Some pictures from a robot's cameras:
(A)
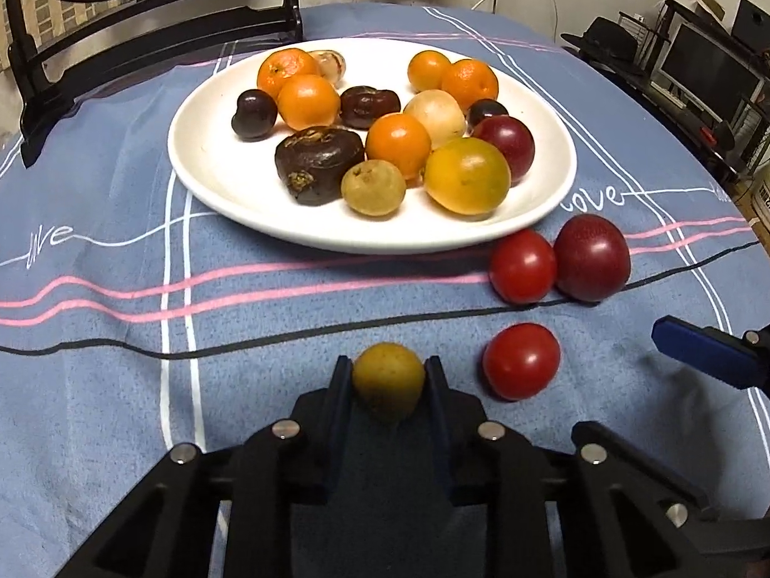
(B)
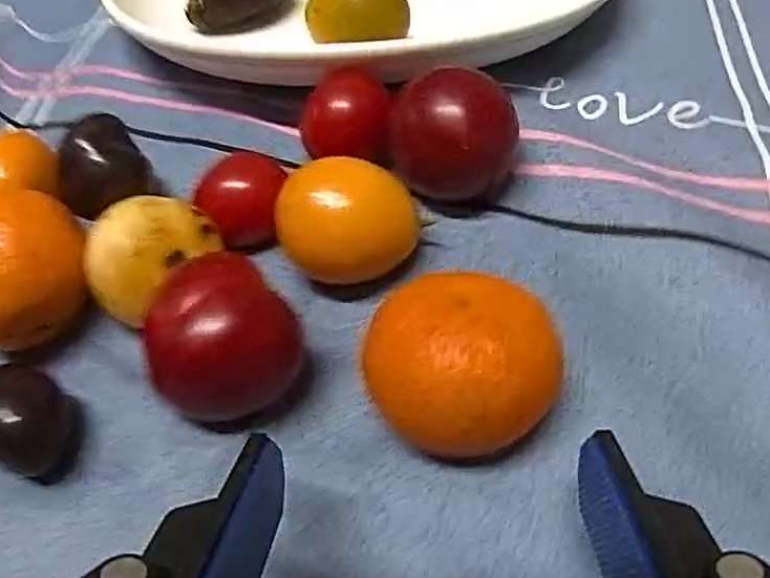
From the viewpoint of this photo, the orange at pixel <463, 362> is 131 mm away.
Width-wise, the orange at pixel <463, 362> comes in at 44 mm.
